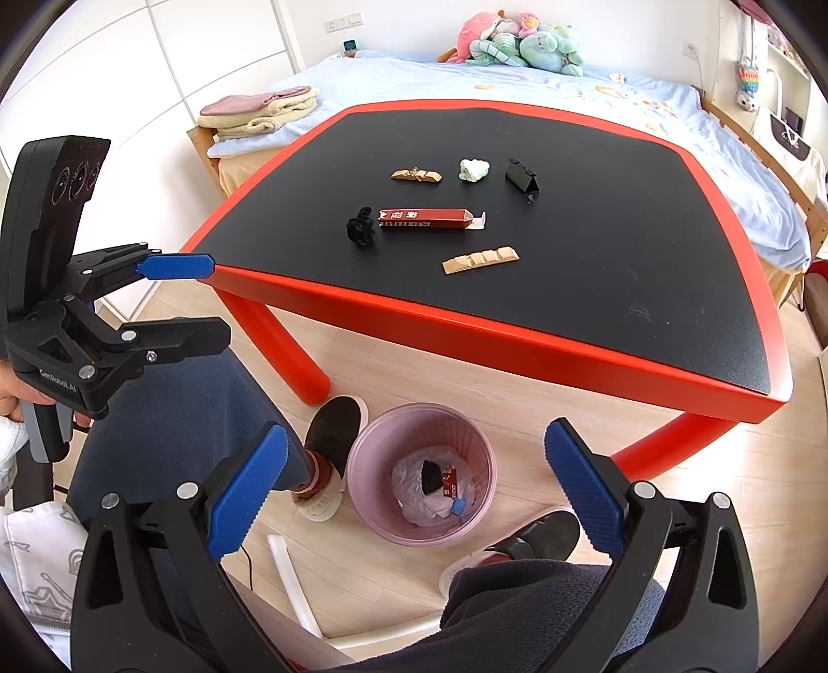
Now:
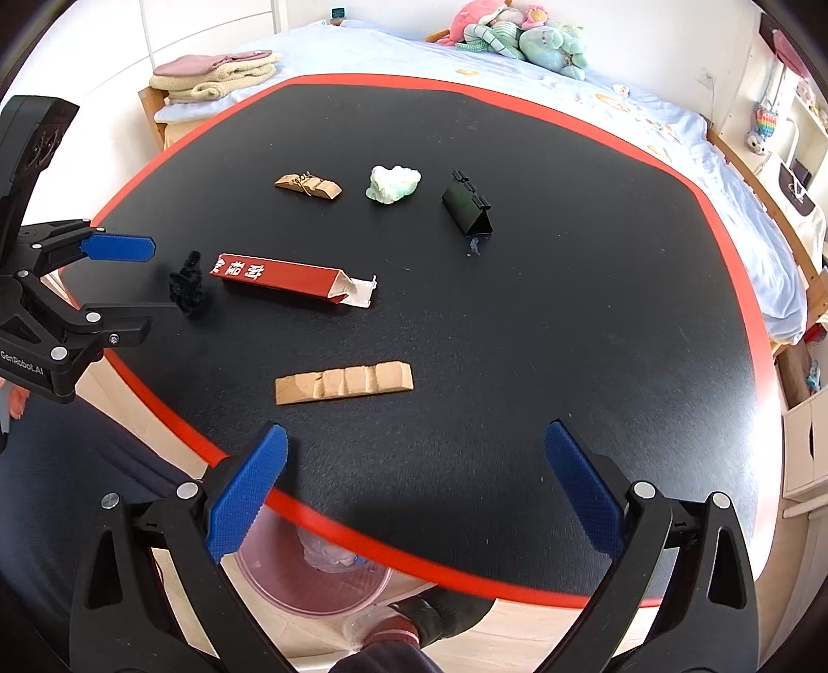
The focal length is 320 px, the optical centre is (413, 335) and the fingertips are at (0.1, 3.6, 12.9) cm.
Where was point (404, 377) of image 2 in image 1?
[514, 253]
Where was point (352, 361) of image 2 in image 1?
[484, 249]
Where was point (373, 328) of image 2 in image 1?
[487, 240]
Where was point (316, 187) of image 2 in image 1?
[426, 175]
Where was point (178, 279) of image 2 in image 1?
[359, 221]
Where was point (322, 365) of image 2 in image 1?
[468, 252]
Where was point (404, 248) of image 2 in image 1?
[492, 203]
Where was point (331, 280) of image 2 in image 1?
[462, 214]
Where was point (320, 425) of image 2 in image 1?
[475, 280]
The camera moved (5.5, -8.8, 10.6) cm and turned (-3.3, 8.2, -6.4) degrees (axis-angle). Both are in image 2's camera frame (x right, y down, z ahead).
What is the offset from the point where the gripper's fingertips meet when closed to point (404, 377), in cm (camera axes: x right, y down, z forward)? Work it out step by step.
Same point in image 1: (514, 253)
Lens distortion: small
With the camera's turn undone = (514, 253) rotated by (3.3, -8.2, 6.4) degrees = (476, 245)
Shift in y = 245 - 377 = -132 px
Pixels from centre = 245 - 335 = -90 px
Depth = (focal length * move down - pixels from centre * move ahead) / shift = (320 * (-8.8) - (-90) * 10.6) / (-132) = (-2816 - (-954)) / (-132) = -1862 / (-132) = 14.1 cm
Right of the camera = (x - centre x) * depth / focal length = (404 - 413) * 14.1 / 320 = -0.4 cm
Down from the camera = (y - centre y) * depth / focal length = (377 - 335) * 14.1 / 320 = 1.9 cm
Offset = (right, down, depth) - fingertips = (-0.4, 1.9, 14.1) - (0.1, 3.6, 12.9) = (-0.5, -1.7, 1.2) cm
If I closed now, would that point be between the fingertips? no
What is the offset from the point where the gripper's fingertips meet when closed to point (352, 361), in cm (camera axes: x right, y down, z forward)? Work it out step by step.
Same point in image 1: (484, 249)
Lens distortion: small
With the camera's turn undone = (484, 249) rotated by (3.3, -8.2, 6.4) degrees = (448, 237)
Shift in y = 237 - 361 = -124 px
Pixels from centre = 237 - 335 = -98 px
Depth = (focal length * move down - pixels from centre * move ahead) / shift = (320 * (-8.8) - (-98) * 10.6) / (-124) = (-2816 - (-1038.8)) / (-124) = -1777.2 / (-124) = 14.3 cm
Right of the camera = (x - centre x) * depth / focal length = (352 - 413) * 14.3 / 320 = -2.7 cm
Down from the camera = (y - centre y) * depth / focal length = (361 - 335) * 14.3 / 320 = 1.2 cm
Offset = (right, down, depth) - fingertips = (-2.7, 1.2, 14.3) - (0.1, 3.6, 12.9) = (-2.8, -2.4, 1.4) cm
If I closed now, would that point be between the fingertips? no
